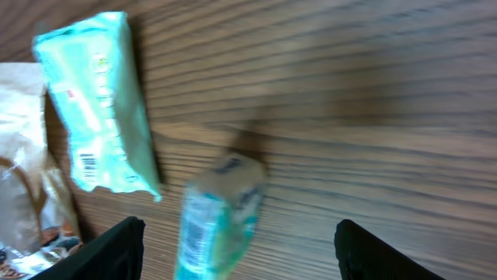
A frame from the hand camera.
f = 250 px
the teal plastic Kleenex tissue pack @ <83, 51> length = 12 cm
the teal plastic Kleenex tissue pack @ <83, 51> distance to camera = 15 cm
